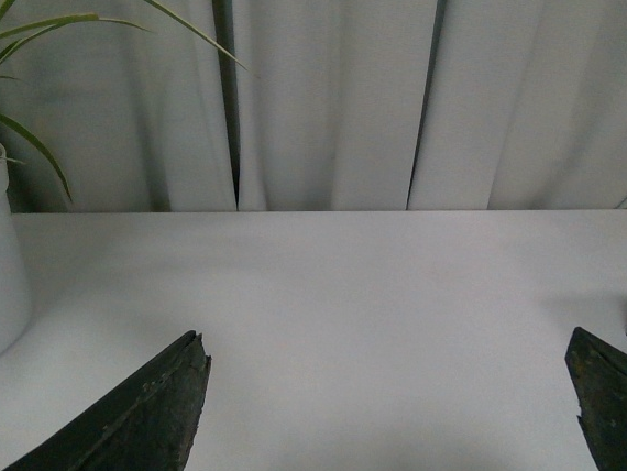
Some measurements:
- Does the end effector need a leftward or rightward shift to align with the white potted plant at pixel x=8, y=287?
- left
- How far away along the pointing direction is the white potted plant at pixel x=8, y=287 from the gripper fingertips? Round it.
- 19 centimetres
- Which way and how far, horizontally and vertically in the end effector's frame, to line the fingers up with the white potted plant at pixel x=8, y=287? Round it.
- 26 centimetres left, 11 centimetres down
